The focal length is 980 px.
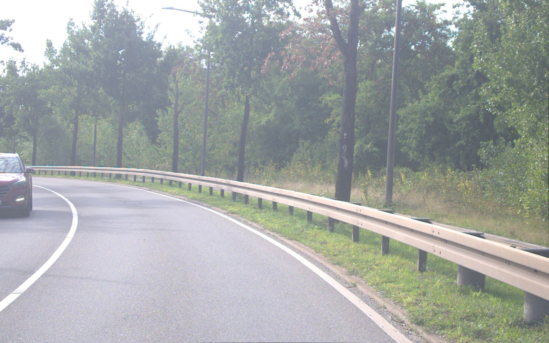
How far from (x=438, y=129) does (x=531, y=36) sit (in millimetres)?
25568

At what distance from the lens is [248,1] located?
103 ft

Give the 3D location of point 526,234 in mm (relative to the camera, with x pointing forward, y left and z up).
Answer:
(19690, -5101, -1322)

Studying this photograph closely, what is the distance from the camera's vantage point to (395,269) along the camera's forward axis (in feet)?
40.4

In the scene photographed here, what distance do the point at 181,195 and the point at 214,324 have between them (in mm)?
26920

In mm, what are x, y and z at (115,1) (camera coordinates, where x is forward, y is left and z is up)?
(54712, 8790, 9237)

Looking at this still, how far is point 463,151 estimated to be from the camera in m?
44.2

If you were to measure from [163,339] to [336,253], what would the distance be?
6402 mm

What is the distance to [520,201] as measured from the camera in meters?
25.5

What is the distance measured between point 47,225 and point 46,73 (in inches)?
1732

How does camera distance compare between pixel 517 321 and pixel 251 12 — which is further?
pixel 251 12

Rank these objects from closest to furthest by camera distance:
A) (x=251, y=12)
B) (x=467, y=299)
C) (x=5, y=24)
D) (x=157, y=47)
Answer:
(x=467, y=299) → (x=251, y=12) → (x=5, y=24) → (x=157, y=47)

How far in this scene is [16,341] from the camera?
8.22m

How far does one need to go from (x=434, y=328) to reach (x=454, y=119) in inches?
1516

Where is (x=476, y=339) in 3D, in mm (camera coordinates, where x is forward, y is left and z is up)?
(7546, -1571, -1312)

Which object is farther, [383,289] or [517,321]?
[383,289]

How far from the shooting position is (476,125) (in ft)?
143

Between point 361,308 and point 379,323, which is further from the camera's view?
point 361,308

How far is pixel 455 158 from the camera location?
1755 inches

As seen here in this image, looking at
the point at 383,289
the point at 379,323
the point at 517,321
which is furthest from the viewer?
the point at 383,289

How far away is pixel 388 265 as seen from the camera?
12709 millimetres

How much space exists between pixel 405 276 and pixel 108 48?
43.6m

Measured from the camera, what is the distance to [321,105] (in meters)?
60.8
